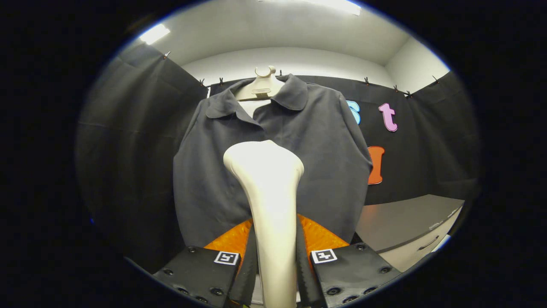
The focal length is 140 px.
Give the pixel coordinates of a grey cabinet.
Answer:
(410, 222)

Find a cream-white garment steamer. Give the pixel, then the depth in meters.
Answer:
[267, 179], 0.127 meters

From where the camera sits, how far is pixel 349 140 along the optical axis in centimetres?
26.6

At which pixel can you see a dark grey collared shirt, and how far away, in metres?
(299,141), 0.275 metres

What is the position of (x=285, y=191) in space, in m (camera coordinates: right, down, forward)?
(0.008, 0.033, 0.125)

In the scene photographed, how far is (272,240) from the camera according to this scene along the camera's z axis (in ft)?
0.309

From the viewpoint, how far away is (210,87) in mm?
1169

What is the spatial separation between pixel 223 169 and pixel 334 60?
1891 millimetres

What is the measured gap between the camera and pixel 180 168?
266 millimetres

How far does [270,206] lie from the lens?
0.114 meters

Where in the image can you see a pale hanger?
(261, 85)

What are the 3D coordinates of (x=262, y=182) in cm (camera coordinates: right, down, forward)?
(-1.4, 2.4, 12.5)

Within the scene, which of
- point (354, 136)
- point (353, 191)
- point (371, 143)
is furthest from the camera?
point (371, 143)

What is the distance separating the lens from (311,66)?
1202 millimetres

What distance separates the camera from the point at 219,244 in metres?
0.077

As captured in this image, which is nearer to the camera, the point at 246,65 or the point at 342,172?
the point at 342,172

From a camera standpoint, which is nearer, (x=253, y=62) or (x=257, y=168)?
(x=257, y=168)

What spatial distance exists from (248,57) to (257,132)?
6.357 feet

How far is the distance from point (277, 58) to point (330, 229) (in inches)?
75.58

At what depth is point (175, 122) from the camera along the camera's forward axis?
0.752 meters

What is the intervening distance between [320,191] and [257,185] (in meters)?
0.166
